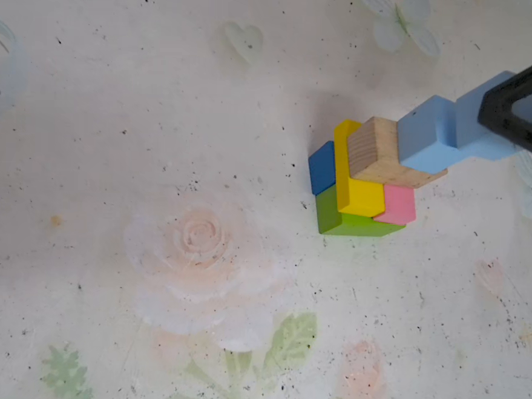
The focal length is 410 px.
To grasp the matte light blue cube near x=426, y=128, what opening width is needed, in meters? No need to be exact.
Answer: Probably around 0.03 meters.
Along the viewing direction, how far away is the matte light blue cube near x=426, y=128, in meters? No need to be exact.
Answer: 0.24 meters.
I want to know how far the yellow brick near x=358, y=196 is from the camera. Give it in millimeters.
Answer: Its depth is about 278 millimeters.
